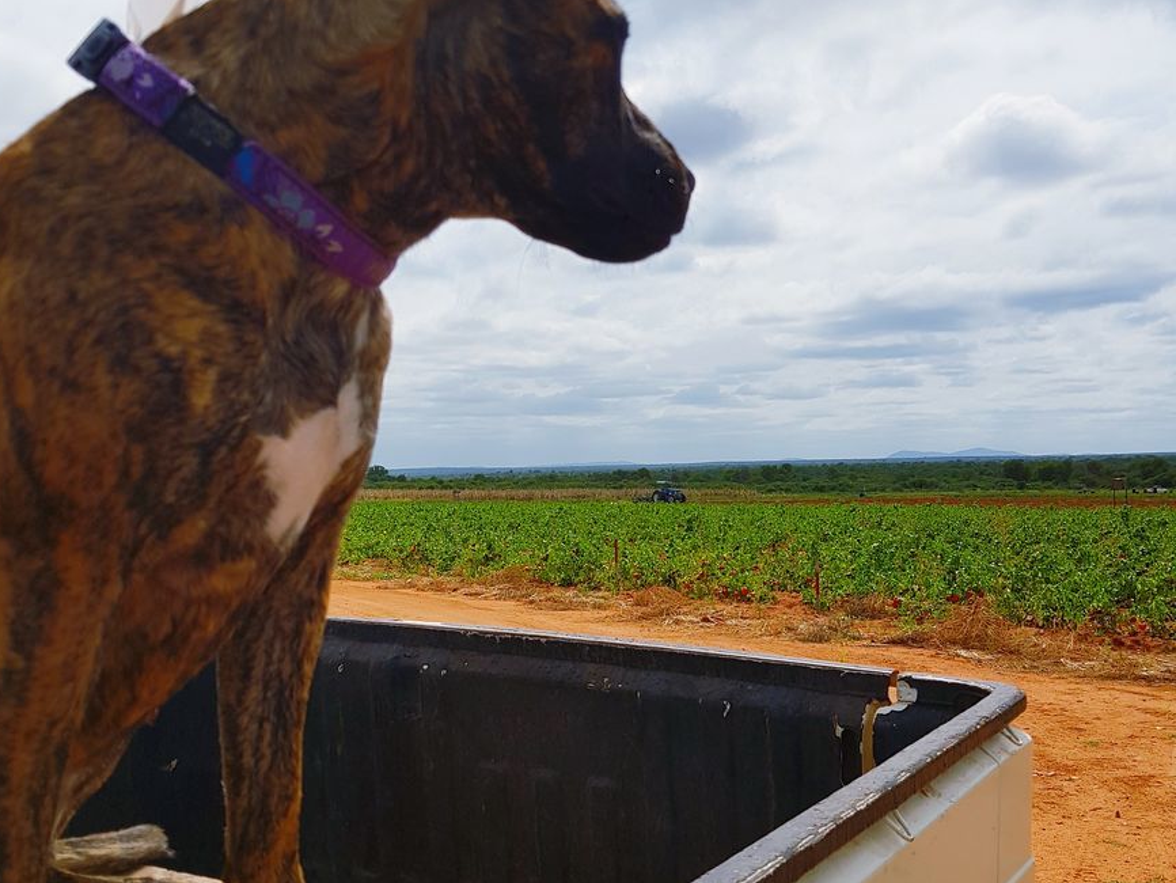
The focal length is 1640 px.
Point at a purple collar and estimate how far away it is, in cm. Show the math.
Position in the image: (227, 154)
Endpoints: (84, 38), (383, 279)
Size in pixels = sqrt((383 - 84)**2 + (279 - 38)**2) = 384 px
Real size ~ 17.0 cm
Distance = focal length * real size / size in pixels = 1640 * 17.0 / 384 = 72.6 cm
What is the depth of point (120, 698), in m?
0.772
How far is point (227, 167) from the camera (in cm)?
72.6
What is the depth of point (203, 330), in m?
0.710
